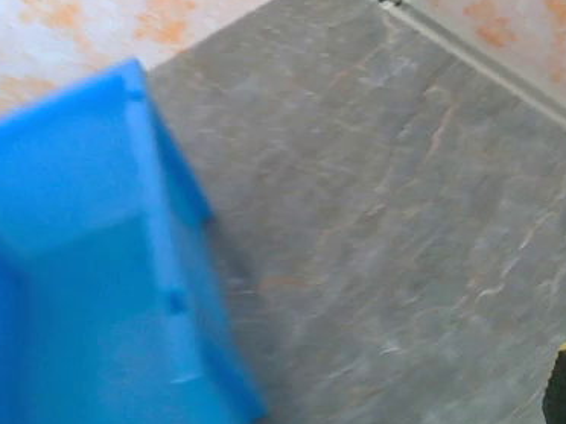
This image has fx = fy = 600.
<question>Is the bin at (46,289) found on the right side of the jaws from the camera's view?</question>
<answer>No</answer>
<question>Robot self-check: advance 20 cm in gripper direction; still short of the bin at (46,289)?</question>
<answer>Yes</answer>
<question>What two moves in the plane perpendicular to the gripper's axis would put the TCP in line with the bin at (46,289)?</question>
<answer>Left: 13.5 cm, down: 18.5 cm</answer>
